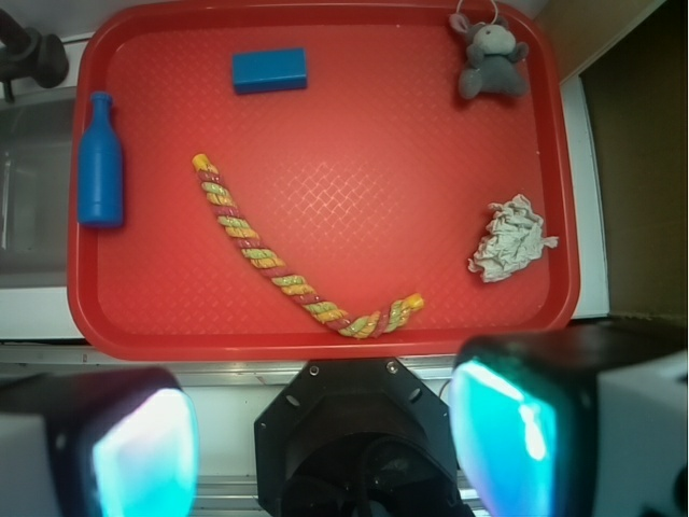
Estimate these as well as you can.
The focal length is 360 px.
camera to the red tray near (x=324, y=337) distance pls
approx. 27.3 cm
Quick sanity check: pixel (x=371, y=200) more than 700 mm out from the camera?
no
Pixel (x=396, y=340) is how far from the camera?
approx. 26.7 cm
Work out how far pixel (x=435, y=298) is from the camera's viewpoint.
approx. 28.4 cm
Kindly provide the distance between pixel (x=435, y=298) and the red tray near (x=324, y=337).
approx. 9.4 cm
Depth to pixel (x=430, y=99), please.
approx. 29.5 cm
